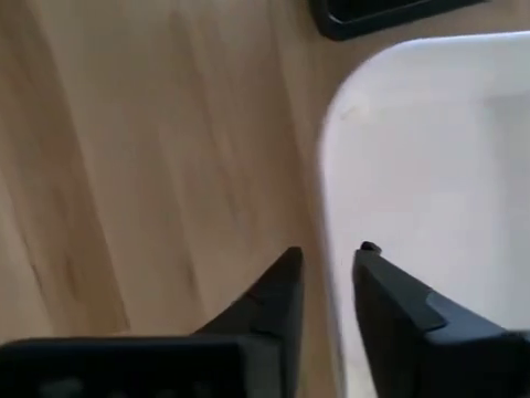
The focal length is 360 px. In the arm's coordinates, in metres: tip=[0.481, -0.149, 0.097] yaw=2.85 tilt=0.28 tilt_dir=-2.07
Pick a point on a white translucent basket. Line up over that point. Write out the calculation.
White translucent basket: at (481, 150)
Going straight down, the gripper lands at: (303, 216)
Offset right in the picture ≈ 0.091 m
Offset up in the picture ≈ 0.038 m
Picture right, in the arm's axes = (cos(yaw), sin(yaw)) = (cos(2.85), sin(2.85)) = (-0.958, 0.287)
Picture up, in the arm's axes = (-sin(yaw), cos(yaw)) = (-0.287, -0.958)
Move = offset right × picture right + offset up × picture up = 0.091 × (-0.958, 0.287) + 0.038 × (-0.287, -0.958) = (-0.098, -0.010) m
New position = tip + move = (0.481, -0.149) + (-0.098, -0.010) = (0.383, -0.159) m
Length of the move = √((-0.098)² + (-0.010)²) = 0.099 m
Already lined up (within 0.02 m)? 0.099 ≥ 0.02, so no
